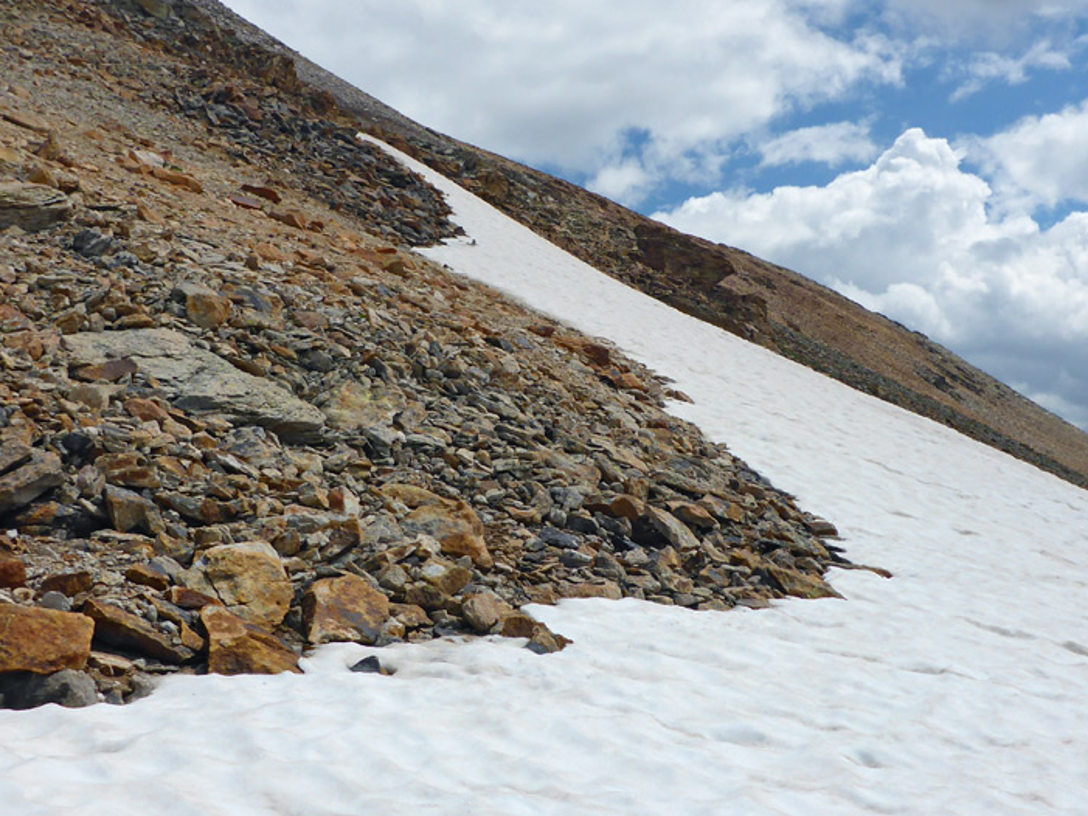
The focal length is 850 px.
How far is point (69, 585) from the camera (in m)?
5.145
